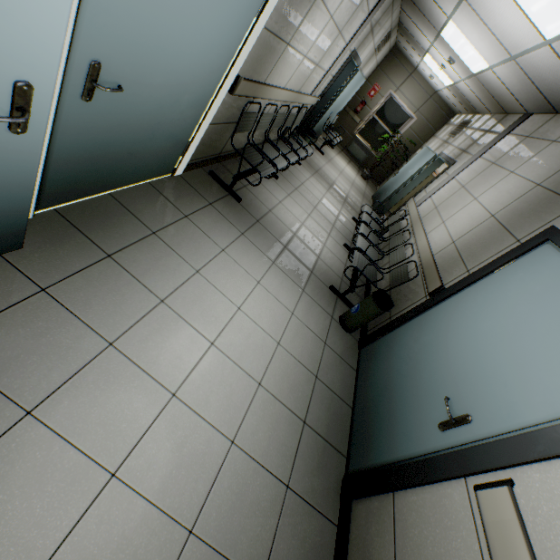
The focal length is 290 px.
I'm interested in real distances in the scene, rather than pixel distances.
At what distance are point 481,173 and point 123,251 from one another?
16.9 feet

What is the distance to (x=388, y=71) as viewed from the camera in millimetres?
9782

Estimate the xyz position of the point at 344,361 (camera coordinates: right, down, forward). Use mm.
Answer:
(728, 913, 3247)

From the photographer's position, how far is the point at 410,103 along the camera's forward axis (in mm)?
10007

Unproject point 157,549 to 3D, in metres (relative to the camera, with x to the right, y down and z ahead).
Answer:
(-0.59, 1.29, 1.37)

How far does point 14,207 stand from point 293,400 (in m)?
2.24

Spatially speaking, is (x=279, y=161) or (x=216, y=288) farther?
(x=279, y=161)

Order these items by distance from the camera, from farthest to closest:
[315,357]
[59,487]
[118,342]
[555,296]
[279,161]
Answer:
[279,161]
[315,357]
[555,296]
[118,342]
[59,487]

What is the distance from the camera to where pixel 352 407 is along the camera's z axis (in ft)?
9.37

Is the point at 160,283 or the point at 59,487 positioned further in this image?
the point at 160,283

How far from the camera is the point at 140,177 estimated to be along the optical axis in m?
2.70

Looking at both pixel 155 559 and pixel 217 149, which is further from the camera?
pixel 217 149

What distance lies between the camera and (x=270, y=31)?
2682 millimetres

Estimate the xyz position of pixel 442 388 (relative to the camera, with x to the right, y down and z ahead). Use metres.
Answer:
(1.23, 0.82, 2.18)

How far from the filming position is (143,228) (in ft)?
8.22

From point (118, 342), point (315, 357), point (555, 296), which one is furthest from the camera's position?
point (315, 357)

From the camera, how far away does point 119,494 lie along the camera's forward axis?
4.60ft

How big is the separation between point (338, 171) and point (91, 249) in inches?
313

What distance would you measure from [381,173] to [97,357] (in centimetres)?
1175

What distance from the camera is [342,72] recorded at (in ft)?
23.5

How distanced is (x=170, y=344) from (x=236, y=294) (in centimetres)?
88

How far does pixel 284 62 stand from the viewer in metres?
3.45

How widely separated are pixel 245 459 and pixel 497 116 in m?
7.76
